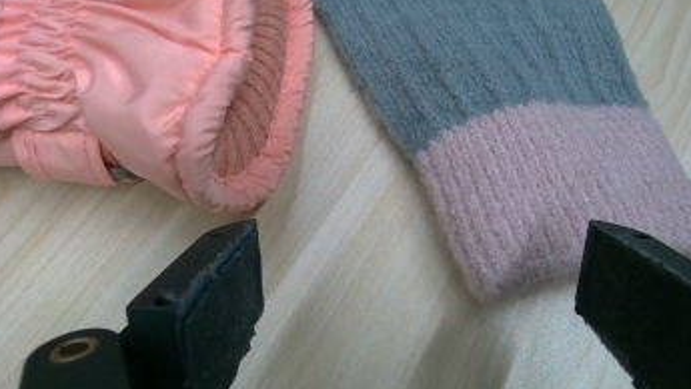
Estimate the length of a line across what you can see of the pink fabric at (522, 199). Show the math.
Actual size ≈ 7.9 cm
Edges: (438, 216), (680, 168)
Size in the image = √((680 − 438)² + (216 − 168)²) = 247 px
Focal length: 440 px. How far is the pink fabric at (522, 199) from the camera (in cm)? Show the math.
Distance = focal length × actual size ÷ size in the image = 440 × 7.9 ÷ 247 = 14.1 cm
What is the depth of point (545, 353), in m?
0.12
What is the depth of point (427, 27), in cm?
15.6
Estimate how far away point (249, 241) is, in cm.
8.8
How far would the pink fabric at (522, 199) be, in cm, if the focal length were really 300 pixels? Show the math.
Distance = focal length × actual size ÷ size in the image = 300 × 7.9 ÷ 247 = 9.6 cm
